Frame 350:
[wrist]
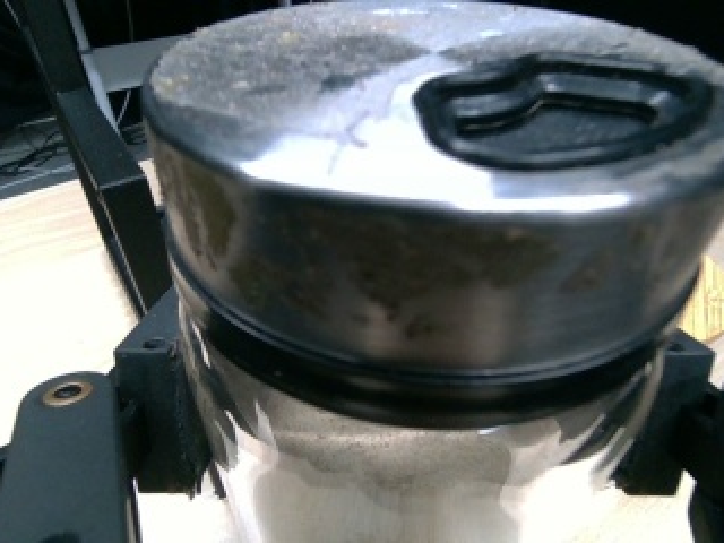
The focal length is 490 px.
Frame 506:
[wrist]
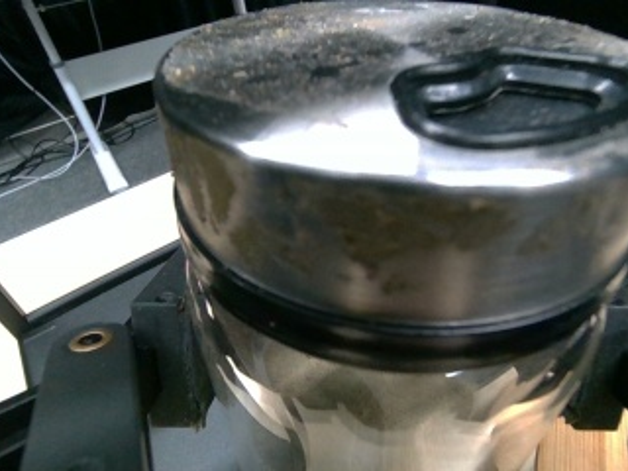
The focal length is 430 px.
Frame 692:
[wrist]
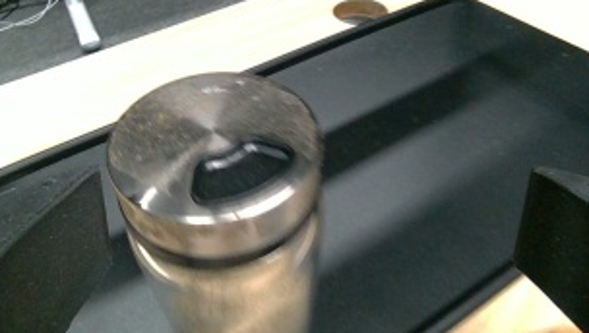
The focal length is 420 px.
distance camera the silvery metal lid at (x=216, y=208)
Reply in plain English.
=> Looks like 3.6 in.
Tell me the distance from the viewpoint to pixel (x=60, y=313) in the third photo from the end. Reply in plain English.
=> About 10.9 in from the camera.
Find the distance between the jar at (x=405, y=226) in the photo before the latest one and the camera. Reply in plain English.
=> Looks like 1.6 in.
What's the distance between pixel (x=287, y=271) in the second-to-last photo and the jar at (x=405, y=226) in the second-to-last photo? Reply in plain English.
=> Roughly 0.6 in in a straight line.
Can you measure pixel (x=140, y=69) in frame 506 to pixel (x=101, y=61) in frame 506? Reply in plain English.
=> roughly 5.2 in
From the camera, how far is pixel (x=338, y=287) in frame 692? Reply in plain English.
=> 7.6 in.
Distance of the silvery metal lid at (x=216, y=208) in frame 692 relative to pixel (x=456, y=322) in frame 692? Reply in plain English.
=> Close to 5.6 in.
